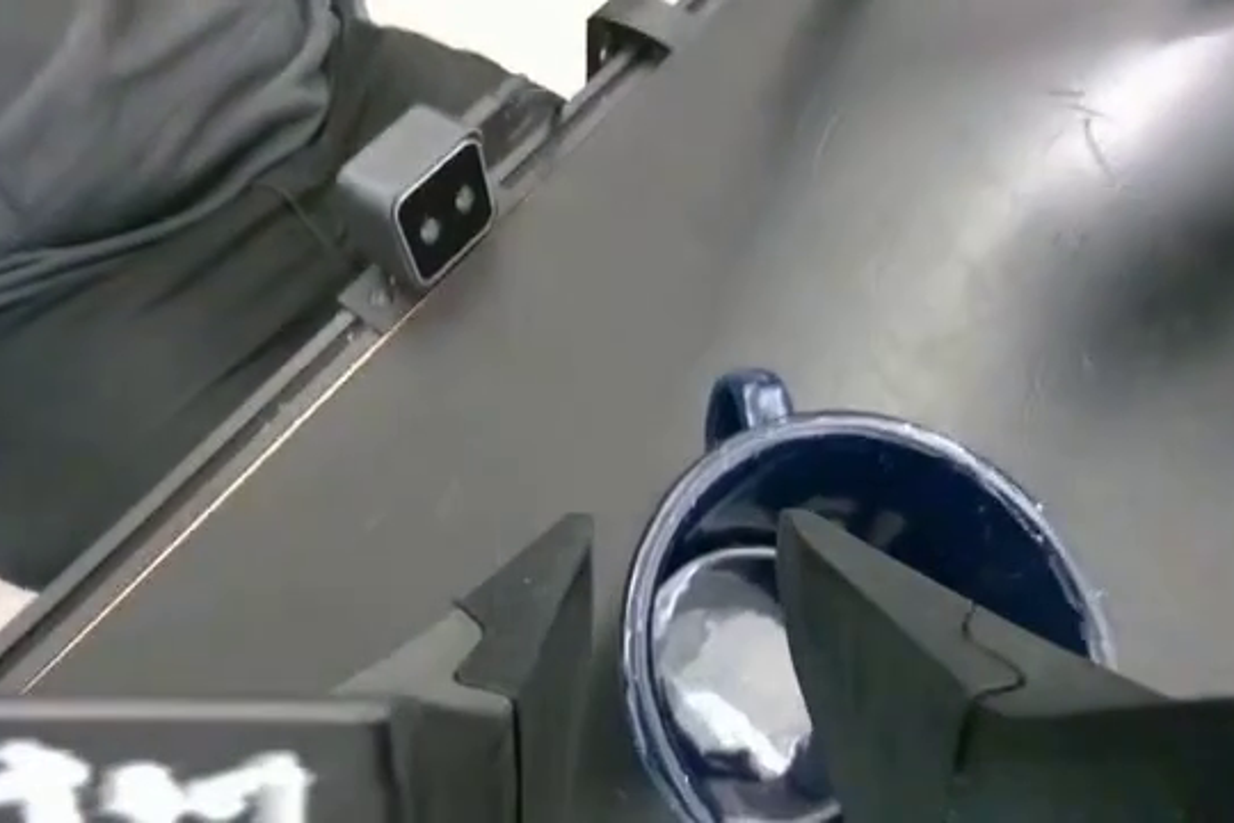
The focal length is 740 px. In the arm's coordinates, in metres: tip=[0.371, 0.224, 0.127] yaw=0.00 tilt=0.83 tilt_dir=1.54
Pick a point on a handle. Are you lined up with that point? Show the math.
Handle: pixel (750, 401)
Spot straight below the gripper: (663, 594)
Gap right in the image ~ 0.024 m
Gap up in the image ~ 0.050 m
Image right, in the arm's axes = (cos(yaw), sin(yaw)) = (cos(0.00), sin(0.00)) = (1.000, 0.000)
Image up, in the arm's axes = (-sin(yaw), cos(yaw)) = (0.000, 1.000)
Move = gap right * image right + gap up * image up = 0.024 * (1.000, 0.000) + 0.050 * (0.000, 1.000) = (0.024, 0.050) m
Goal = tip + move = (0.371, 0.224) + (0.024, 0.050) = (0.395, 0.274) m
Distance to move = sqrt(0.024**2 + 0.050**2) = 0.055 m
Lined up (within 0.02 m)? 0.055 >= 0.02, so no
